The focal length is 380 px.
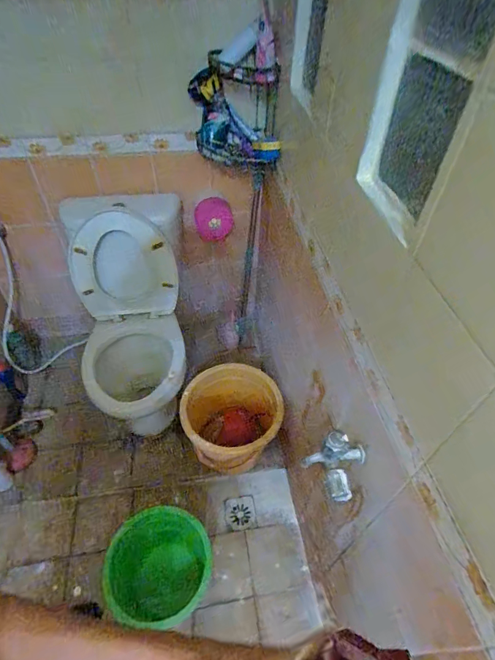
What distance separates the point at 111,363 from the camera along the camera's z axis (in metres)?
1.509

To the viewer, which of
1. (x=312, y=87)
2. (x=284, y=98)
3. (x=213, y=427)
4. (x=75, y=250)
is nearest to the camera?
(x=312, y=87)

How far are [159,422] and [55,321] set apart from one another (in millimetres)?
589

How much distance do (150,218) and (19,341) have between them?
76.8 cm

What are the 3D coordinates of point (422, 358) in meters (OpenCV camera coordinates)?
(0.581, 0.095, 1.260)

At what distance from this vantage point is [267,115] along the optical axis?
121.2 centimetres

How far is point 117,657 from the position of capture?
30.5 centimetres

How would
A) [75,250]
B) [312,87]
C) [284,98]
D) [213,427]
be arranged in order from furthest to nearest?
[213,427], [75,250], [284,98], [312,87]

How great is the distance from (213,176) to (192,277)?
45.1 centimetres

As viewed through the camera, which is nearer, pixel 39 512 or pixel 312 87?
pixel 312 87

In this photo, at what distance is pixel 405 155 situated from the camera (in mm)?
658

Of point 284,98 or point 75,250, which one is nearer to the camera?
point 284,98

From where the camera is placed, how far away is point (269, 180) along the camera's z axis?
1.298m

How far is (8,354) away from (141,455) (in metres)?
0.679

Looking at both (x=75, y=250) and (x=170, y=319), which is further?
(x=170, y=319)

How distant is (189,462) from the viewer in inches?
56.03

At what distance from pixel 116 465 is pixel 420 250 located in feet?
4.200

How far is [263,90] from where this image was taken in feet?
3.628

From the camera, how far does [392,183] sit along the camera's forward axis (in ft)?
2.256

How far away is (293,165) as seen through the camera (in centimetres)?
119.0

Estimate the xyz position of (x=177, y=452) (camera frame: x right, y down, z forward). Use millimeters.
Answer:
(-265, 465, 1433)

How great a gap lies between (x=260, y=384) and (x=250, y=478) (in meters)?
0.354

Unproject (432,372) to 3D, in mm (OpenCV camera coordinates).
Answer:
(610, 141, 1251)
